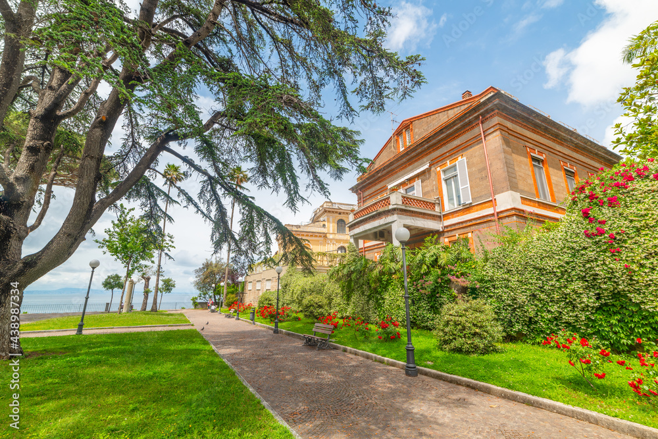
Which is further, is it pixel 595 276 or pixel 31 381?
pixel 595 276

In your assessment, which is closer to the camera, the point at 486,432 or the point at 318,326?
the point at 486,432

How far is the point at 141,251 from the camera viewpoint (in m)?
23.5

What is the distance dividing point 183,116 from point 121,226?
22.5 m

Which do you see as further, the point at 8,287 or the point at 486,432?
the point at 8,287

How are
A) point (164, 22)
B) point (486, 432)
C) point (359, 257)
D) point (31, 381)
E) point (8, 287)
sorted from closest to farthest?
point (486, 432), point (31, 381), point (8, 287), point (164, 22), point (359, 257)

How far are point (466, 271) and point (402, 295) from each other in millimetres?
2642

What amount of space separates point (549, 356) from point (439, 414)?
4.07 meters

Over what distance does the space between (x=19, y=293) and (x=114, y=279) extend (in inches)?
1863

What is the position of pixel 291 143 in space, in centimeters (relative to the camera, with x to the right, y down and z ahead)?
(-101, -205, 707)

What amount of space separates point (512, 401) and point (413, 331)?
551cm

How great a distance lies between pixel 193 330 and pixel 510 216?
15.6 metres

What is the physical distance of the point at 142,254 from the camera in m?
24.2

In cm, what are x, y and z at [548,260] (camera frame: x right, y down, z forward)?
(587, 109, 705)

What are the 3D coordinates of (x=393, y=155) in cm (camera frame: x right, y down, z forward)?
(455, -452, 1869)

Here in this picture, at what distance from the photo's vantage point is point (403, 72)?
720 centimetres

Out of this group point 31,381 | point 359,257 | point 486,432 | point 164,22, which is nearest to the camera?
point 486,432

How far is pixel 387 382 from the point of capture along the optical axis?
18.6ft

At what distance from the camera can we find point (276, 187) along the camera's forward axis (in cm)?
802

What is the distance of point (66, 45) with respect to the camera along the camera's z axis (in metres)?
4.55

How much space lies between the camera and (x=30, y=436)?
3.06 m

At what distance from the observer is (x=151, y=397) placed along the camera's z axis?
4.30 meters

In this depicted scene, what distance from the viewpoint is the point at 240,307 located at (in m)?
28.5
